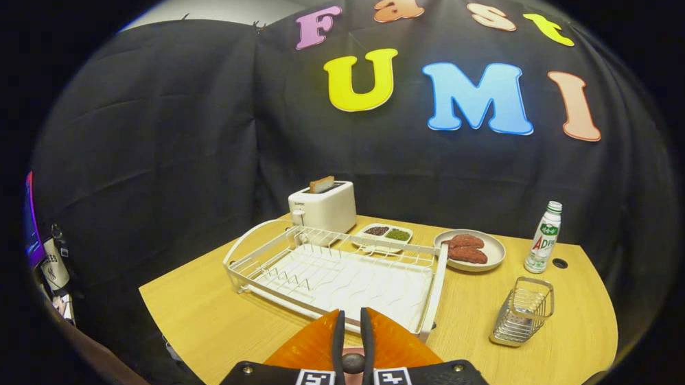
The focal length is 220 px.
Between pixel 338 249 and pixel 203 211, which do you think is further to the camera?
pixel 203 211

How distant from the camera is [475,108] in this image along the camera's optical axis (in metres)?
0.58

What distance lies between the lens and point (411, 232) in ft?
2.16

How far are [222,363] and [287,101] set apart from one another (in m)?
1.07

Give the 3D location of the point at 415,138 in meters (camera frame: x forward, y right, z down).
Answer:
(0.714, 0.241, -0.213)

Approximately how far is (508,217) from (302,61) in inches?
43.26

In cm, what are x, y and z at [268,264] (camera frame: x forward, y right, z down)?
(50.5, -18.6, 19.7)

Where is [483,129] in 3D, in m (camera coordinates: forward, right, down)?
(0.582, 0.433, -0.246)

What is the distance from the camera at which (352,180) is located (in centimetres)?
87.2

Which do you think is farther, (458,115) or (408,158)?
(408,158)

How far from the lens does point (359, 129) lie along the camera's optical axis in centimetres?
81.4

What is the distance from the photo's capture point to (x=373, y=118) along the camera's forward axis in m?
0.78

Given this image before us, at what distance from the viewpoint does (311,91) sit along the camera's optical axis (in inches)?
34.45

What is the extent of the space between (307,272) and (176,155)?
726 millimetres

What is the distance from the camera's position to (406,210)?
78.1 centimetres

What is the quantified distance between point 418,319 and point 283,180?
0.87m

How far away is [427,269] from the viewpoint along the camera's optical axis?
437 mm

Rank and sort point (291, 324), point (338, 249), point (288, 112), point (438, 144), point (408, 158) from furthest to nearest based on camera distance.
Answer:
point (288, 112)
point (408, 158)
point (438, 144)
point (338, 249)
point (291, 324)

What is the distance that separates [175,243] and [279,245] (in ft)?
1.65

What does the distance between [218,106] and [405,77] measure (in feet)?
2.48

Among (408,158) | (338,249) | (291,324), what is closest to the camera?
(291,324)

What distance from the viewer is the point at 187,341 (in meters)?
0.22

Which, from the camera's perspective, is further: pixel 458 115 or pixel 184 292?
pixel 458 115
